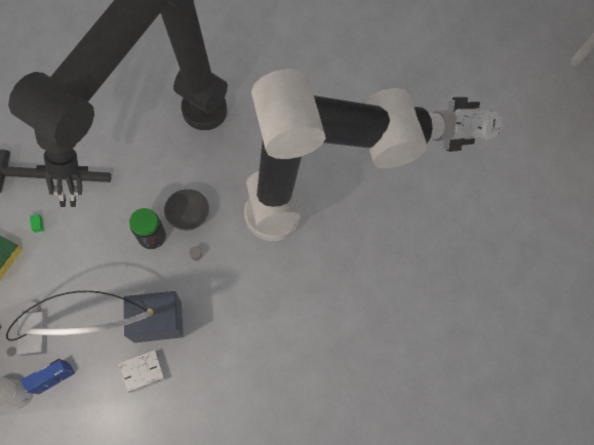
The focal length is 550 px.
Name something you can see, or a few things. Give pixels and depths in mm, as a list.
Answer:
- jar (147,229): 1279 mm
- bottle (4,393): 1120 mm

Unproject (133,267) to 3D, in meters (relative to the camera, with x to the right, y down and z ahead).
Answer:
(-0.400, 0.110, 1.362)

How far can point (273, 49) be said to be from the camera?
5.313 feet

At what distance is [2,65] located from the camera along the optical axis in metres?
1.538

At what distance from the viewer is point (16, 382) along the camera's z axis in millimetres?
1176

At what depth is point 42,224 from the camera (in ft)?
4.525

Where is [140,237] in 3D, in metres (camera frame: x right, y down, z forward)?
(-0.365, 0.035, 1.294)

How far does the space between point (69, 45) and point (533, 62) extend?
4.481ft

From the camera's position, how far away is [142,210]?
4.247 feet

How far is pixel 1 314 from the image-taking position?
130.2 centimetres

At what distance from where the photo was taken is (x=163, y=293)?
1.234m

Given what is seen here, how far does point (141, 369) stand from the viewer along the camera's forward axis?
1250mm

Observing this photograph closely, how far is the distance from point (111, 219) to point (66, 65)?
51.6cm
